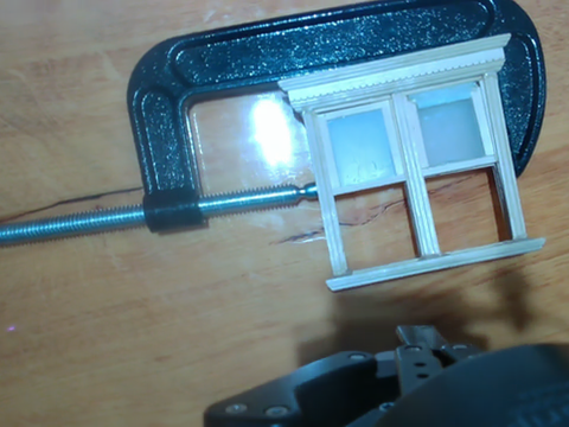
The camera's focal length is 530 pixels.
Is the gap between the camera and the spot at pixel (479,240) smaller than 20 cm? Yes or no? No
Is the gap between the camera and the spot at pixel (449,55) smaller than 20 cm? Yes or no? No
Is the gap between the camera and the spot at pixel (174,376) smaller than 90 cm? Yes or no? Yes
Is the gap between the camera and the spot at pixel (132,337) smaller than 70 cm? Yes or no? Yes
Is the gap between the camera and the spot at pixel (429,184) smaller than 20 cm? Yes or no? No
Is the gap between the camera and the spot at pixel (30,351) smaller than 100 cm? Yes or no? Yes
